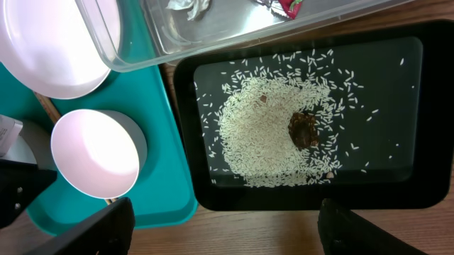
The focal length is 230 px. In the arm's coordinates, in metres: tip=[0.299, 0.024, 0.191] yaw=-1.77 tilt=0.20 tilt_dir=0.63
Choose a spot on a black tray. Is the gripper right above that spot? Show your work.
Black tray: pixel (408, 185)
Going straight down, the gripper lands at: (249, 109)
Error right in the picture ≈ 0.191 m
Error up in the picture ≈ -0.081 m
Picture right, in the arm's axes = (cos(yaw), sin(yaw)) = (cos(-1.77), sin(-1.77)) = (-0.198, -0.980)
Picture up, in the arm's axes = (-sin(yaw), cos(yaw)) = (0.980, -0.198)
Move = error right × picture right + error up × picture up = 0.191 × (-0.198, -0.980) + (-0.081) × (0.980, -0.198) = (-0.117, -0.171) m
Goal = tip + move = (0.299, 0.024) + (-0.117, -0.171) = (0.182, -0.147) m
Distance to move = √((-0.117)² + (-0.171)²) = 0.207 m
Lined up (within 0.02 m)? 0.207 ≥ 0.02, so no
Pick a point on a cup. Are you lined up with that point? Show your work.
Cup: pixel (98, 142)
Going straight down, the gripper lands at: (249, 109)
Error right in the picture ≈ -0.210 m
Error up in the picture ≈ -0.054 m
Picture right, in the arm's axes = (cos(yaw), sin(yaw)) = (cos(-1.77), sin(-1.77)) = (-0.198, -0.980)
Picture up, in the arm's axes = (-sin(yaw), cos(yaw)) = (0.980, -0.198)
Move = error right × picture right + error up × picture up = -0.210 × (-0.198, -0.980) + (-0.054) × (0.980, -0.198) = (-0.011, 0.216) m
Goal = tip + move = (0.299, 0.024) + (-0.011, 0.216) = (0.288, 0.240) m
Distance to move = √((-0.011)² + 0.216²) = 0.216 m
Lined up (within 0.02 m)? 0.216 ≥ 0.02, so no
